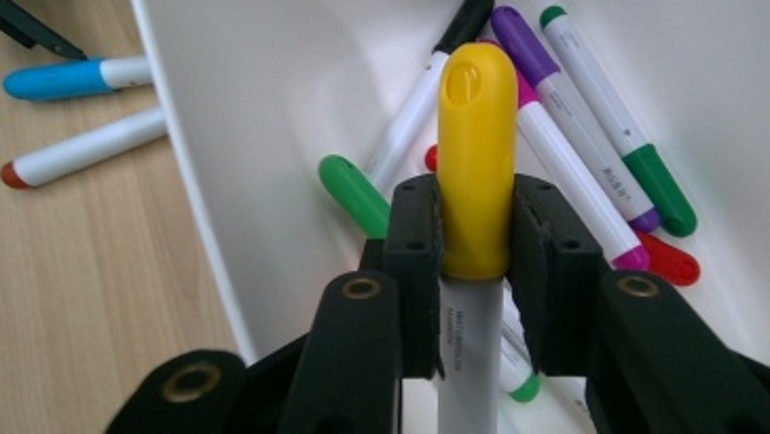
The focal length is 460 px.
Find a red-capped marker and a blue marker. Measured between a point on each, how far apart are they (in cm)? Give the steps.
Red-capped marker: pixel (673, 263), depth ≈ 21.0 cm
Blue marker: pixel (70, 79), depth ≈ 22.4 cm
Gap in the image plane ≈ 30.2 cm
Depth gap = 22.4 - 21.0 = 1.4 cm
Straight-line distance = √(gap in the image plane² + depth gap²) = √(30.2² + 1.4²) = 30.2 cm
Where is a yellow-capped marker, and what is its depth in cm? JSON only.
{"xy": [477, 89], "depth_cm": 9.4}
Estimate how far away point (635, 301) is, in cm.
6.7
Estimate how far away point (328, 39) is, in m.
0.224
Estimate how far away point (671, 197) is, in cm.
21.7
